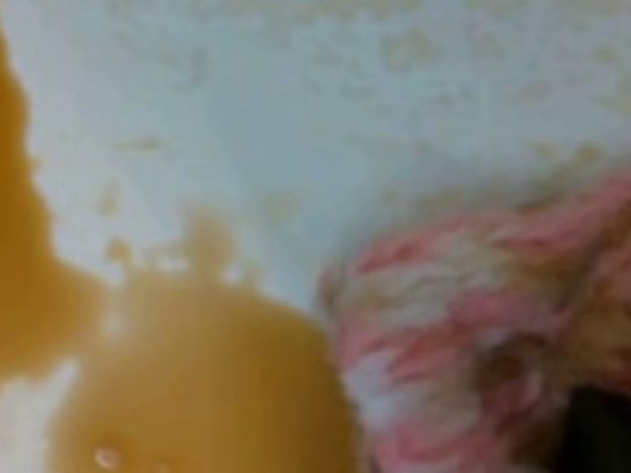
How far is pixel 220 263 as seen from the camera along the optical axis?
0.138 meters

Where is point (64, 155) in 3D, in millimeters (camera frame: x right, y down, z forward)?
(-38, -12, 140)

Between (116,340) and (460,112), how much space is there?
0.200 ft

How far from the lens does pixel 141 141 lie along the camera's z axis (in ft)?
0.452

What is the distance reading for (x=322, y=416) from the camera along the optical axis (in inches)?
5.41

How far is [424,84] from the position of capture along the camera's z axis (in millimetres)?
131

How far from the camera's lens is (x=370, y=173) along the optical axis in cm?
13.3

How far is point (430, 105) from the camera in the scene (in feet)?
0.431

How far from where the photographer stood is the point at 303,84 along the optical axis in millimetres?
134

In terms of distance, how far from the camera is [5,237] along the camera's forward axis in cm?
14.3

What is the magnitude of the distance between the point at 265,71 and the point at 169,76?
14mm

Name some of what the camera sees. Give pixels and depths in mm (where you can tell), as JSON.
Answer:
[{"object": "rag", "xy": [537, 323]}, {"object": "round amber pool", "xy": [203, 432], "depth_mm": 141}]

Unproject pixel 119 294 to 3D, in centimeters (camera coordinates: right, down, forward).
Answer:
(-2.9, 0.9, 14.1)

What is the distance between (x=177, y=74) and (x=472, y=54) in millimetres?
42
